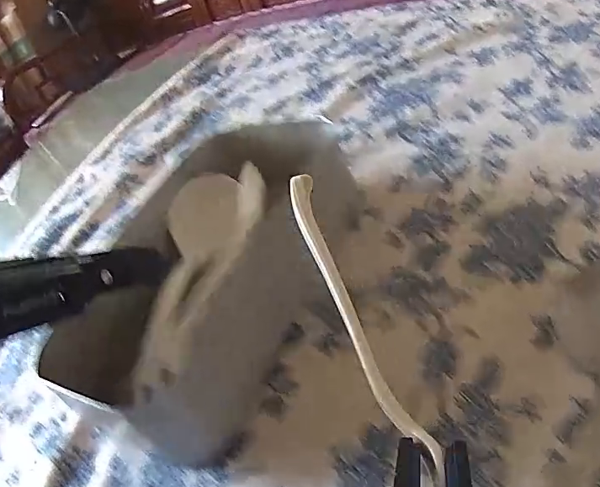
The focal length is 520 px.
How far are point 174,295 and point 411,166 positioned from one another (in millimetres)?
173

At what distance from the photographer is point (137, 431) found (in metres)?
0.22

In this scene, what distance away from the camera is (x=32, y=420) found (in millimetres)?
311

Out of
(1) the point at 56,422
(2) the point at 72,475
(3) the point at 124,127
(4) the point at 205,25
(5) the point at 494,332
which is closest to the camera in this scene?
(5) the point at 494,332

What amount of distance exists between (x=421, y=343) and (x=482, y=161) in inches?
5.73

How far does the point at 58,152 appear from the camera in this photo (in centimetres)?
77.8

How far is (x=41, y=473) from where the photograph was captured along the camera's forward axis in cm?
27.1

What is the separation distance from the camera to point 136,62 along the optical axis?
5.415ft

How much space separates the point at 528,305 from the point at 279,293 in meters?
0.12

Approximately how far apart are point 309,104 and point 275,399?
31.4cm

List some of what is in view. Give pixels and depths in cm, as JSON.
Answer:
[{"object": "blurred tray", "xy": [231, 352], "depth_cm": 23.0}]

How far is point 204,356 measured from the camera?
0.22 m

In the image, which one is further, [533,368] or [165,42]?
[165,42]

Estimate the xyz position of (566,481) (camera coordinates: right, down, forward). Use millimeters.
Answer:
(95, 86, 155)

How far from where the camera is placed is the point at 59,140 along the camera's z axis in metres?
0.84

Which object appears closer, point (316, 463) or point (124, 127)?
point (316, 463)

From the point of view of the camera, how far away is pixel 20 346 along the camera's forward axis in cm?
38.9

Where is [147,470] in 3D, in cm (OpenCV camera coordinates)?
(-8.4, 11.0, 24.1)
